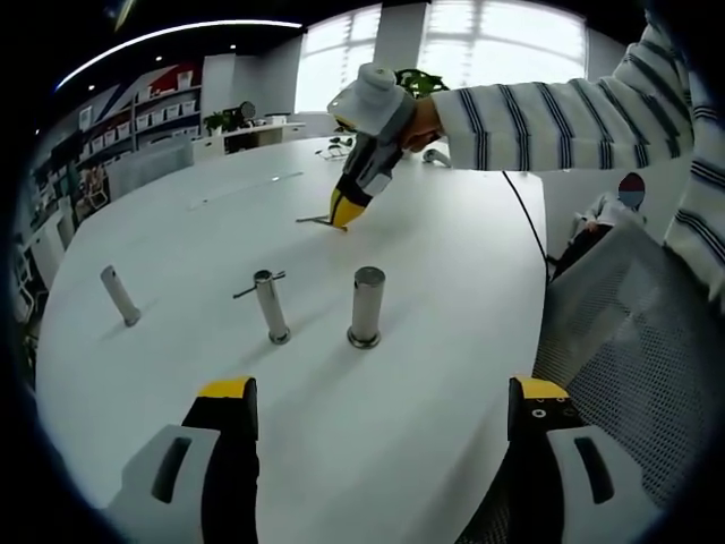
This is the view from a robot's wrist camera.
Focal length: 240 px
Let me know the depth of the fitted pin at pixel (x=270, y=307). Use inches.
6.0 inches.
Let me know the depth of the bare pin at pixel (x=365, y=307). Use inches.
6.2 inches.
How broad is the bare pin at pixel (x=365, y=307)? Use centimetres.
1.8 centimetres.
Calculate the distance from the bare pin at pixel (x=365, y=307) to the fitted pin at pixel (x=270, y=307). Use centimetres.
6.6 centimetres.
